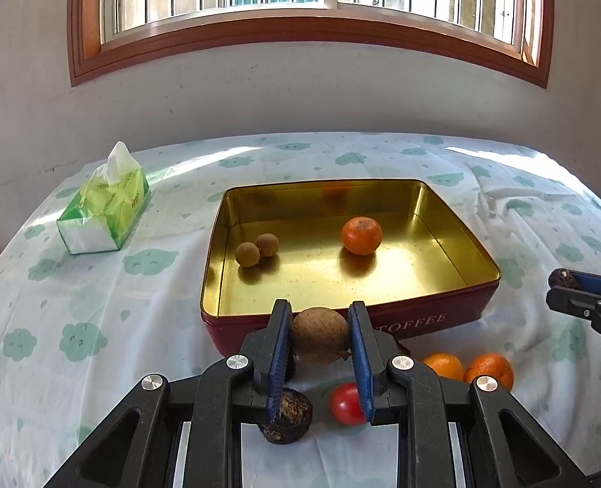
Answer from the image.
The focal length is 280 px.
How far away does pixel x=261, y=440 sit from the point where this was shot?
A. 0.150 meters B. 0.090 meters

A. 0.150 meters

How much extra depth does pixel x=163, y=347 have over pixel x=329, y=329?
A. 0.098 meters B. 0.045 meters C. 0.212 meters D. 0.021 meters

A. 0.098 meters

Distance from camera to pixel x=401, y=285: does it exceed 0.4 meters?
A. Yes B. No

B. No

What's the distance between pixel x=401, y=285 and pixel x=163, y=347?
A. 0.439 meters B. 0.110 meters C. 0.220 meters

C. 0.220 meters

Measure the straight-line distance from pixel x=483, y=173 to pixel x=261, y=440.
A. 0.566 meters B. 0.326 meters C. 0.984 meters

A. 0.566 meters

